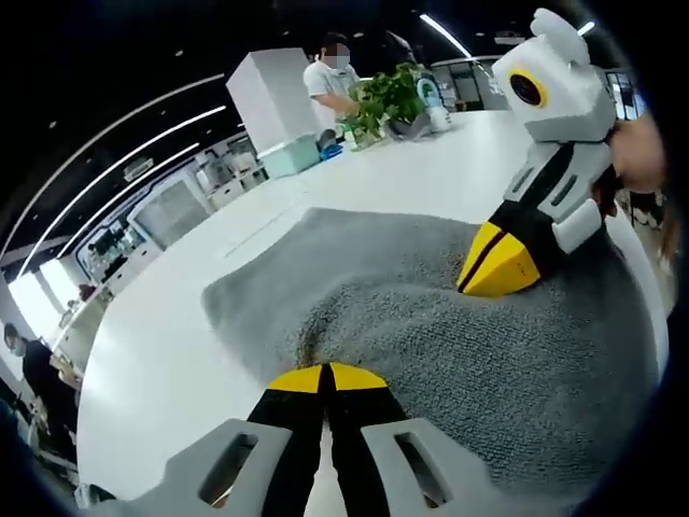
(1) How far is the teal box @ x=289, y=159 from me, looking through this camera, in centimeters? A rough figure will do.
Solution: Maybe 79 centimeters.
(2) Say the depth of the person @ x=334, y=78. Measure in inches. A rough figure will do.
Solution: Its depth is about 44 inches.
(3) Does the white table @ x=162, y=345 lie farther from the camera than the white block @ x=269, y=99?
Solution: No.
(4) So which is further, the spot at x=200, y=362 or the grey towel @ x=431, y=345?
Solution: The spot at x=200, y=362, I'd say.
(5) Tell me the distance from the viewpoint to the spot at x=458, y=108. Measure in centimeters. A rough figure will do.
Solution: Approximately 480 centimeters.
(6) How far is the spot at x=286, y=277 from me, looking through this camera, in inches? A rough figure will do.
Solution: 8 inches.
